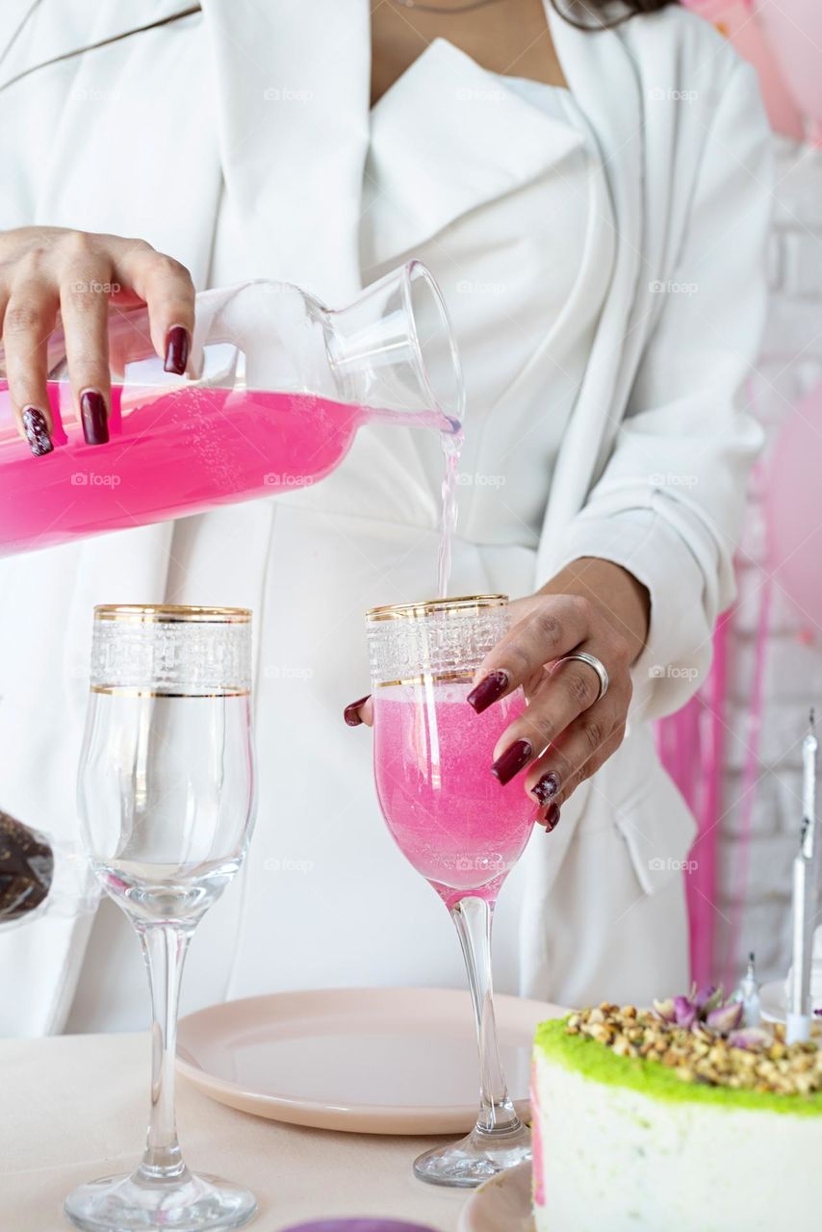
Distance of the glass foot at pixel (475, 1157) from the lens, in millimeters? 699 mm
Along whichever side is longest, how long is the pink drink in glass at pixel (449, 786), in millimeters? 85 mm
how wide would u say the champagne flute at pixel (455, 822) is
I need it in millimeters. 54 mm
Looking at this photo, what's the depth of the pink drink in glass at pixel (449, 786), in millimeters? 707 mm
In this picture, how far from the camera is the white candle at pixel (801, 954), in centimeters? 59.1 cm
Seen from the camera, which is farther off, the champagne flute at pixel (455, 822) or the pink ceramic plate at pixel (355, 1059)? the pink ceramic plate
